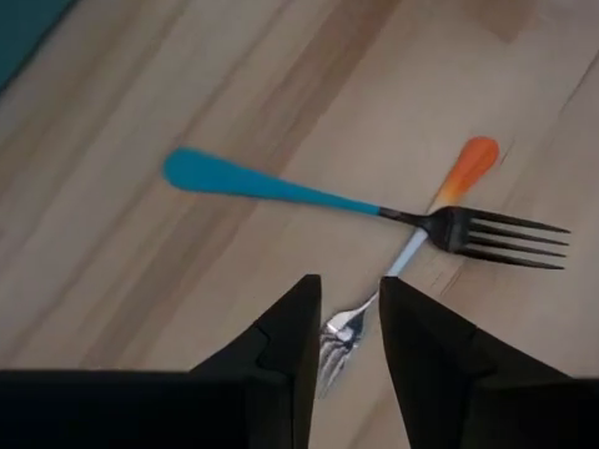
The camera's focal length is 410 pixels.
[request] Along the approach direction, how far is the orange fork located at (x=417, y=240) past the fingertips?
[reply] Approx. 10.8 cm.
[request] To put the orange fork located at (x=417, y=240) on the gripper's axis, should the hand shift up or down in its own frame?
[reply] Down.
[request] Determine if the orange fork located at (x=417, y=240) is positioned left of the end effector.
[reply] nope
